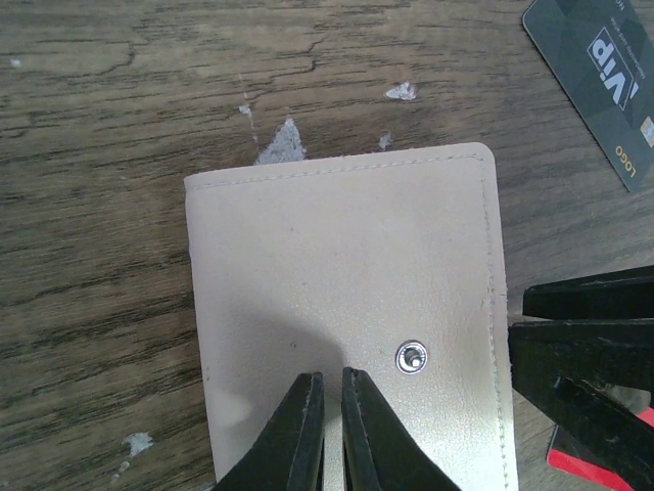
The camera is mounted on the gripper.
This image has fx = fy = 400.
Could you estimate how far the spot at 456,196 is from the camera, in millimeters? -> 98
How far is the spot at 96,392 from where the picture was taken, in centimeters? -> 9.0
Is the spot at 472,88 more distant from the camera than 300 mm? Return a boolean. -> false
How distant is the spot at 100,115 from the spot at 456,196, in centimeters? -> 8.5
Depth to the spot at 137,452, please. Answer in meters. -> 0.093
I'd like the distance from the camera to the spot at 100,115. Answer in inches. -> 3.5
